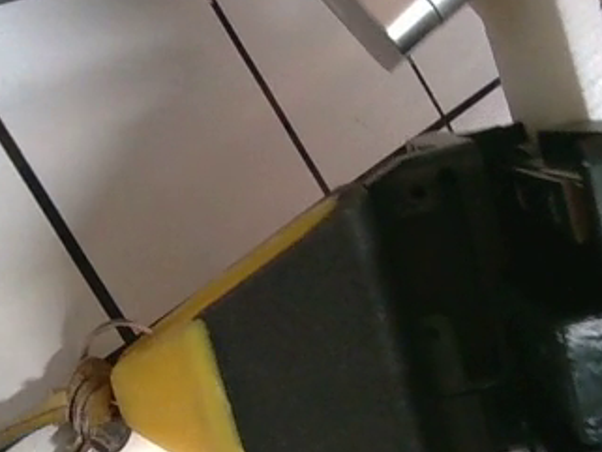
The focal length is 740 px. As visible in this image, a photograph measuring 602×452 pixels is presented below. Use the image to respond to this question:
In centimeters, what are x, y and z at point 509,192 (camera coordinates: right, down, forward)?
(3.4, -0.5, 13.0)

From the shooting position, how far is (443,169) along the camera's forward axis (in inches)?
5.14

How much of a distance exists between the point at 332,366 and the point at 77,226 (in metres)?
0.08

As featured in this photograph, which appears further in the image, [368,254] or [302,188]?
[302,188]

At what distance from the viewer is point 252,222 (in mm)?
222

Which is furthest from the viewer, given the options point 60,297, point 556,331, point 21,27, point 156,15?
point 156,15

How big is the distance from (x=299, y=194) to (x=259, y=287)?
114 mm

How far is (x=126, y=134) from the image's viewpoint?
0.657 ft

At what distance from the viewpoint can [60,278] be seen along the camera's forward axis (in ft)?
0.55

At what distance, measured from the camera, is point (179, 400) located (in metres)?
0.14

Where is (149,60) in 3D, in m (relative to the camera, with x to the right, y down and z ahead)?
(-0.045, -0.048, 0.217)

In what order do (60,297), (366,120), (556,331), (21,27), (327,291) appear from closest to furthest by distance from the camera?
(556,331), (327,291), (60,297), (21,27), (366,120)

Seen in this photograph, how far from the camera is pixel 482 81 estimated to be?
372mm

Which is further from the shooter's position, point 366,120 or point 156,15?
point 366,120

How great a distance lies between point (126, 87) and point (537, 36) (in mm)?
116

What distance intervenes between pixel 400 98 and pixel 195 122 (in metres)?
0.12

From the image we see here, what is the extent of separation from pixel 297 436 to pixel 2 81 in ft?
0.37

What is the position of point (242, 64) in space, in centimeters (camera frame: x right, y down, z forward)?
(-2.0, -5.3, 24.8)

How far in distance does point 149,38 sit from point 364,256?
12.6cm

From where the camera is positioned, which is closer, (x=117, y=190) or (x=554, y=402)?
(x=554, y=402)

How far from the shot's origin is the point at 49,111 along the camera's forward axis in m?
0.18

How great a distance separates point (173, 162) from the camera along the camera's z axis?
209mm

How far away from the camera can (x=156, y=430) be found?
149 millimetres
